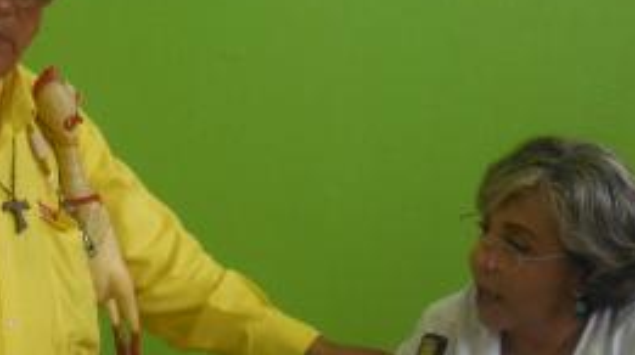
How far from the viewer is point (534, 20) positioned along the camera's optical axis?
2582 millimetres

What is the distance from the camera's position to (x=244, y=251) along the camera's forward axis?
8.96 feet

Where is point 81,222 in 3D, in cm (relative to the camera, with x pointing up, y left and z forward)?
(-5, 28, 134)

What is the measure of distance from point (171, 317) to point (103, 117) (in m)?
1.25

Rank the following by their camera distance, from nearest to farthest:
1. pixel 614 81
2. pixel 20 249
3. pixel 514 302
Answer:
pixel 20 249
pixel 514 302
pixel 614 81

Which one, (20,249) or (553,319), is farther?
(553,319)

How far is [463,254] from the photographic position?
268cm

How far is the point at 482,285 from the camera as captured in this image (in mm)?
1698

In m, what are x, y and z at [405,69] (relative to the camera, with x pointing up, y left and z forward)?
(0.25, -0.20, 2.63)

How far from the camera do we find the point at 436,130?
104 inches

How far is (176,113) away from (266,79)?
0.23m

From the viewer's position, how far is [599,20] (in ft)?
8.41

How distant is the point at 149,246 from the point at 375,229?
122 cm

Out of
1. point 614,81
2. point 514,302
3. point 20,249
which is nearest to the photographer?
point 20,249

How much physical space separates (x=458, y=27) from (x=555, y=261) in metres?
1.05

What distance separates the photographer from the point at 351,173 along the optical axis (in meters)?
2.67

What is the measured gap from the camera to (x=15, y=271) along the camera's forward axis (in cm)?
119

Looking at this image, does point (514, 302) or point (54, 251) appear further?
point (514, 302)

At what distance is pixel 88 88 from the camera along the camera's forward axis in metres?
2.73

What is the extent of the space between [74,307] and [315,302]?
1468mm

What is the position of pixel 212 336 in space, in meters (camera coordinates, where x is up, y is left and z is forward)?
(-0.23, 0.15, 1.57)

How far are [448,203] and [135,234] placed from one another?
1280mm

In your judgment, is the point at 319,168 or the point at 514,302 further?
the point at 319,168
